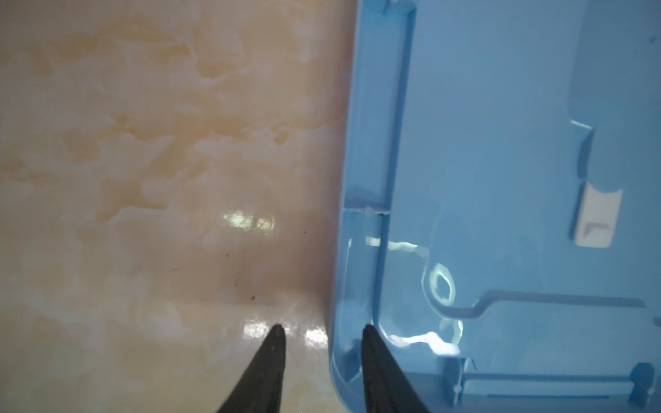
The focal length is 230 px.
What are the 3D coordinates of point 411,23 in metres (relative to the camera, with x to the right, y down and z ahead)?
(0.036, -0.067, 0.091)

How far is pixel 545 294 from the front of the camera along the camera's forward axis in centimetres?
11.4

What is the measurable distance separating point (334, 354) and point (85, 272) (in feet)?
0.379

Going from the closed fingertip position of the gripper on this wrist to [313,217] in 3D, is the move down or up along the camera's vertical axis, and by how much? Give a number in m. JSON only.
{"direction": "up", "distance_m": 0.046}

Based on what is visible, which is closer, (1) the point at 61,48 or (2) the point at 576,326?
(1) the point at 61,48

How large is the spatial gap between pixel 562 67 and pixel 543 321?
0.368 feet

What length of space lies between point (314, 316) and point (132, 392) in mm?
94

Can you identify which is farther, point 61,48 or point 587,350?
point 587,350

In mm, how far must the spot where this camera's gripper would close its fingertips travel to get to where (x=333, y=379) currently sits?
27

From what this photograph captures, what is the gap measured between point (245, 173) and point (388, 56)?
0.074 metres

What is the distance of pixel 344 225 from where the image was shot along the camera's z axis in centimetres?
10.1

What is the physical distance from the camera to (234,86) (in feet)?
0.310

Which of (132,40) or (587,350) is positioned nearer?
(132,40)

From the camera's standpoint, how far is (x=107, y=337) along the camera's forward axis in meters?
0.106

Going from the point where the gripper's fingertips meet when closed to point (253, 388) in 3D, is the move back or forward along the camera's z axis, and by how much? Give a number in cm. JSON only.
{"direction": "back", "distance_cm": 3.1}

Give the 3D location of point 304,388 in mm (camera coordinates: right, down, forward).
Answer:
(-9, 87, 117)

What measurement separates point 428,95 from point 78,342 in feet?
0.608

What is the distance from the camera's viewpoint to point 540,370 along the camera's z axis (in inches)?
4.76

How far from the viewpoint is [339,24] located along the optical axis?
0.094 metres

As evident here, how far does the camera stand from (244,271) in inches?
4.18

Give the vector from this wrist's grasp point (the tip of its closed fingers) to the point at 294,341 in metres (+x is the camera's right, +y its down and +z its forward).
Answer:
(-0.012, 0.011, 0.019)

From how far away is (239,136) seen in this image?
3.84 inches

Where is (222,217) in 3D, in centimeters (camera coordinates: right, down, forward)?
(-4.4, 0.5, 10.2)

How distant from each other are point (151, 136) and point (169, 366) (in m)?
0.099

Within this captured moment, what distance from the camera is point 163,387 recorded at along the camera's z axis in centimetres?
11.1
